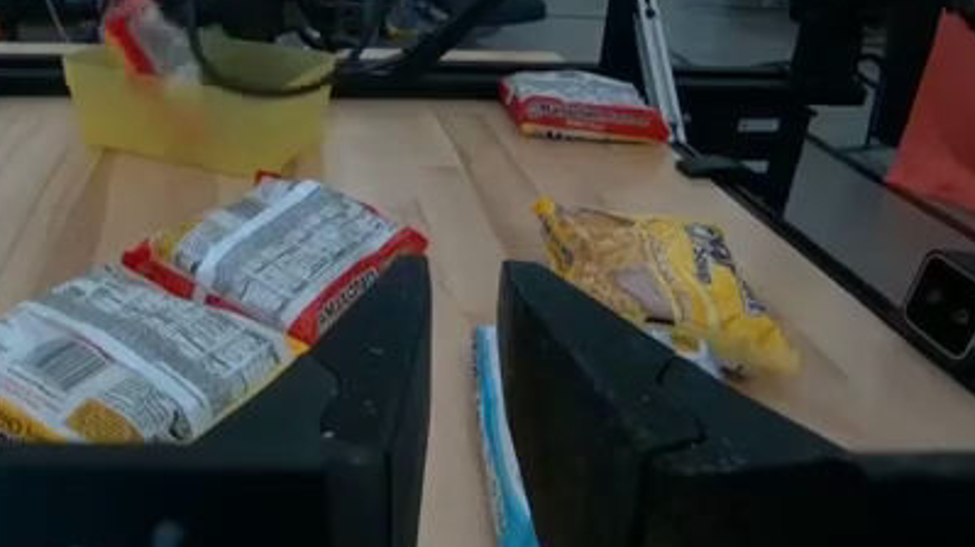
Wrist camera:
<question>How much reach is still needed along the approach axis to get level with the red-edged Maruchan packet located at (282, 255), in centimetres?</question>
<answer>27.6 cm</answer>
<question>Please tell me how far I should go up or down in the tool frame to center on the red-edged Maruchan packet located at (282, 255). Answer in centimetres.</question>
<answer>13.2 cm down</answer>
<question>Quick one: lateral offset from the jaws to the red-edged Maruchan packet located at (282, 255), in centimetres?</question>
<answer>7.5 cm left</answer>
